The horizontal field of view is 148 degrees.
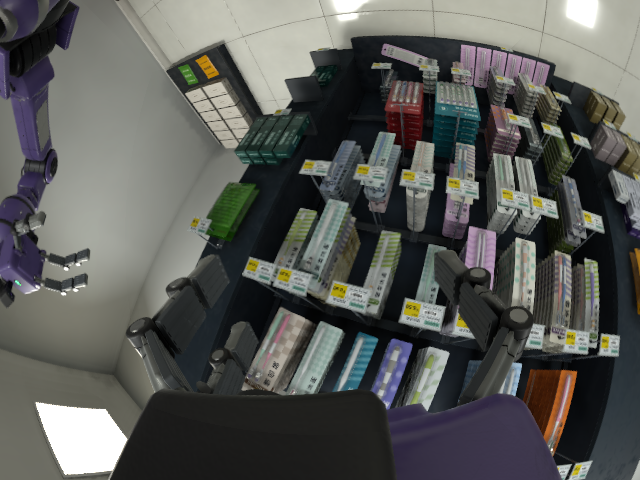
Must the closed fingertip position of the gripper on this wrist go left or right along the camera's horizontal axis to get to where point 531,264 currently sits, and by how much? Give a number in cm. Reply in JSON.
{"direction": "right", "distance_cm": 50.2}

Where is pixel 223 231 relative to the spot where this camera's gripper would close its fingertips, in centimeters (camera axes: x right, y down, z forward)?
(-29.0, -5.4, 53.5)

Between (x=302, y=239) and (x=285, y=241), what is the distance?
0.170 ft

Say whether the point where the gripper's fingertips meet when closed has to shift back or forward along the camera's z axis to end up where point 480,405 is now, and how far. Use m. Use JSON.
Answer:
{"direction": "back", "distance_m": 0.120}

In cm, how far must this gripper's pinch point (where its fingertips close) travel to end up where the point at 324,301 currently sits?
59.1

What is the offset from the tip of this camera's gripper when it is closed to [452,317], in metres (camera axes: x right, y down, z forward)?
(0.318, 0.162, 0.380)

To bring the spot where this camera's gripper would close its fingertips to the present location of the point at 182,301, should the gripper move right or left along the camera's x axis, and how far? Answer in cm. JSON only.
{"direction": "left", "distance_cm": 7.3}

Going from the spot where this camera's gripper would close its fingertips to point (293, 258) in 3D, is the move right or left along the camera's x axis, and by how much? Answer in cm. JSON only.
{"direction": "left", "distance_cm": 8.3}

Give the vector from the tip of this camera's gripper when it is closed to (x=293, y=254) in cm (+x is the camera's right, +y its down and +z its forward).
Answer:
(-8.4, 1.2, 55.1)

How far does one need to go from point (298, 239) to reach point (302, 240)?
0.043ft

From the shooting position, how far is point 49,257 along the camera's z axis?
264 millimetres

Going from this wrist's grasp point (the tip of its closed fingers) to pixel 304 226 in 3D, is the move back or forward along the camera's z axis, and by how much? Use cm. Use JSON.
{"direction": "forward", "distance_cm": 58.6}

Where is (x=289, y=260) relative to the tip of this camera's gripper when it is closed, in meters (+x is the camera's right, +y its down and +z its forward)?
(-0.095, 0.029, 0.544)

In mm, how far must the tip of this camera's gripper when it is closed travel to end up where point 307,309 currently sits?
726

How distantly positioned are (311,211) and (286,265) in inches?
7.30

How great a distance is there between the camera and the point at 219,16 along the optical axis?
108.4 cm

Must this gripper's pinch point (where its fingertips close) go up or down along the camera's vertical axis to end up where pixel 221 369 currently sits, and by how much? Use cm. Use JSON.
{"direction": "down", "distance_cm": 4.6}

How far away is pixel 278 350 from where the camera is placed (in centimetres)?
54.3

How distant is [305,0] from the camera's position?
36.44 inches

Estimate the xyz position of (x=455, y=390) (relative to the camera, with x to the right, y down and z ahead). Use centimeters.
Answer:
(41.7, 46.4, 58.7)
